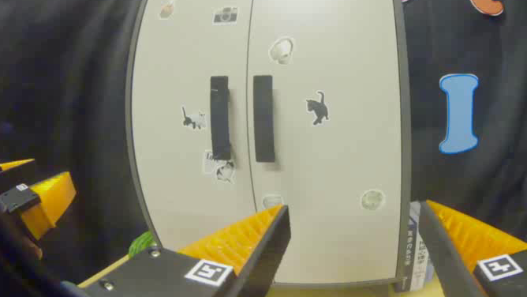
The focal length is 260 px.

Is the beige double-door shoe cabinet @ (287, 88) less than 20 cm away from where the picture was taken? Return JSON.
{"result": false}
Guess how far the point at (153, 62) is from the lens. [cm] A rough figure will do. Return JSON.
{"result_cm": 45}
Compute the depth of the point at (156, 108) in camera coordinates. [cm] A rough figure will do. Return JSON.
{"result_cm": 46}
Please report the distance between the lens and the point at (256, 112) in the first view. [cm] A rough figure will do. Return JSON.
{"result_cm": 38}
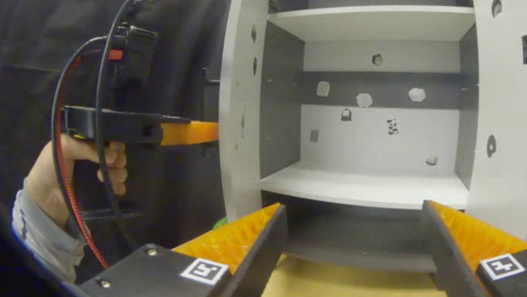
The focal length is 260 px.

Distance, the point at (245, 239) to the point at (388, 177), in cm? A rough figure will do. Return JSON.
{"result_cm": 60}
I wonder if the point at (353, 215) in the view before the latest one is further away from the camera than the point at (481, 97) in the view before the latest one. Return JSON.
{"result": false}
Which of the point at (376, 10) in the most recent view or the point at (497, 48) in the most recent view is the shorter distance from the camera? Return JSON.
{"result": "point at (497, 48) in the most recent view"}
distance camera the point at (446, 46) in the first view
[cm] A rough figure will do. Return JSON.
{"result_cm": 59}
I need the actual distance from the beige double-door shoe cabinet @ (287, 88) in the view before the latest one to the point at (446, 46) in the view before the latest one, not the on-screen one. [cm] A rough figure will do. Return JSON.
{"result_cm": 62}
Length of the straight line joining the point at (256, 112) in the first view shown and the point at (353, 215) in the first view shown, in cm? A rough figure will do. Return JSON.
{"result_cm": 25}
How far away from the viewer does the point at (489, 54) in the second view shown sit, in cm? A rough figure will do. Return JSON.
{"result_cm": 25}
